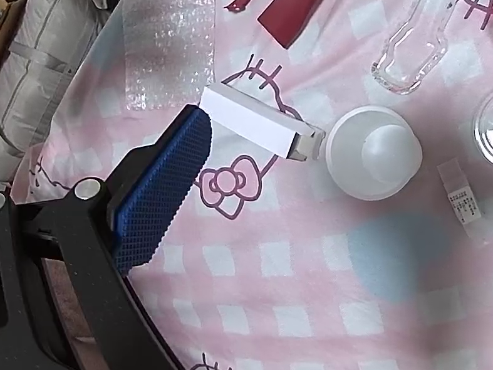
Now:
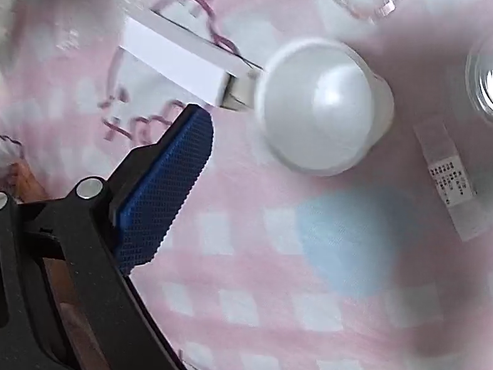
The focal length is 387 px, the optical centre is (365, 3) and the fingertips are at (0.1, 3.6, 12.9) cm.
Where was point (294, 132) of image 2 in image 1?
[350, 175]
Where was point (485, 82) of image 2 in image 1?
[487, 133]
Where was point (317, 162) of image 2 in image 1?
[367, 194]
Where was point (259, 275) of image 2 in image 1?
[313, 291]
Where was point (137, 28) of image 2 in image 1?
[214, 97]
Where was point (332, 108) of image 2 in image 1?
[379, 155]
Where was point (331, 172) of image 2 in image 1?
[378, 200]
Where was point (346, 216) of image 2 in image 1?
[386, 237]
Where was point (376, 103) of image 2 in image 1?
[411, 150]
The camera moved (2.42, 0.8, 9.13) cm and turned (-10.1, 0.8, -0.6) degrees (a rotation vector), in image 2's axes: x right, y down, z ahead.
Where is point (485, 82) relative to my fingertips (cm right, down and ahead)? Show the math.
Match in image 1: (487, 133)
Lens distortion: too large to triangulate
Estimated depth ≈ 21.6 cm
Right of the camera ≈ 7.0 cm
Down from the camera ≈ 4.6 cm
From the fingertips = (right, down, depth) - fingertips = (7.0, 4.6, 21.6) - (0.1, 3.6, 12.9) = (6.9, 1.0, 8.7) cm
Between the fingers? no
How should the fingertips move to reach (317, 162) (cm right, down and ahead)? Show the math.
Match in image 1: (367, 194)
Lens distortion: too large to triangulate
Estimated depth ≈ 18.0 cm
Right of the camera ≈ -2.4 cm
Down from the camera ≈ 7.9 cm
From the fingertips = (right, down, depth) - fingertips = (-2.4, 7.9, 18.0) - (0.1, 3.6, 12.9) = (-2.5, 4.3, 5.1) cm
Between the fingers? no
